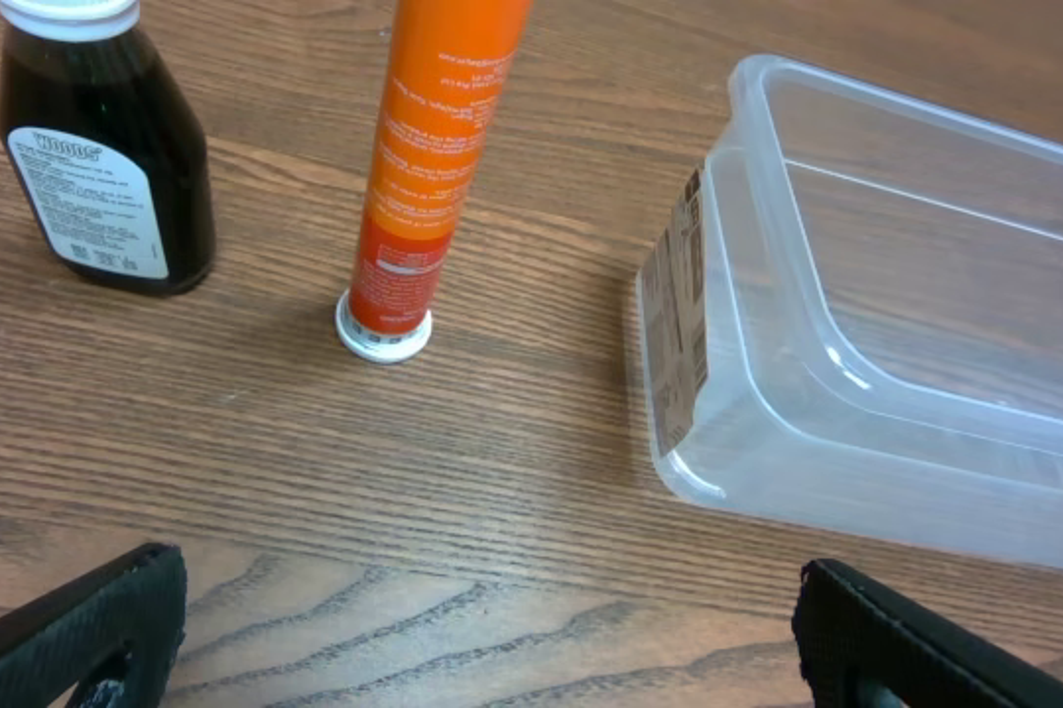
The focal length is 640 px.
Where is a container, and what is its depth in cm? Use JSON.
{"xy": [900, 419], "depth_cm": 14.8}
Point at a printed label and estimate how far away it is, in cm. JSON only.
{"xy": [85, 183], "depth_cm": 17.1}
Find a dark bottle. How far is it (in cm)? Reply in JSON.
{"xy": [99, 128], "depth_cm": 15.7}
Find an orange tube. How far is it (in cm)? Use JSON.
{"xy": [457, 38], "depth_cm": 12.9}
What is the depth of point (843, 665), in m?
0.083
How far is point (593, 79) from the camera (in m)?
0.359
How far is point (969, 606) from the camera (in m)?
0.239
